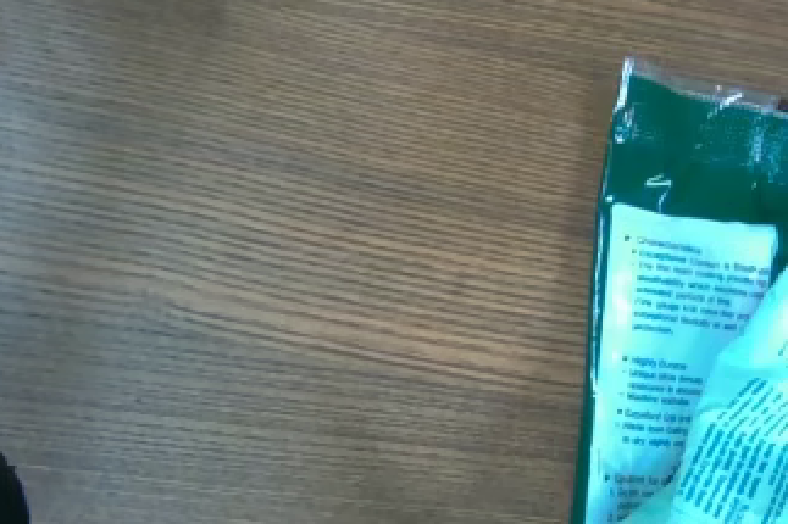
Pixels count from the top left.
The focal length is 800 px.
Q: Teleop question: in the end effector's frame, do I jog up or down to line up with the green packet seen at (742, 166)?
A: Down.
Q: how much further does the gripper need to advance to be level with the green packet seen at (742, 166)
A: 160 millimeters.
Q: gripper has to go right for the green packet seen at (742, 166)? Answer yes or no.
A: Yes.
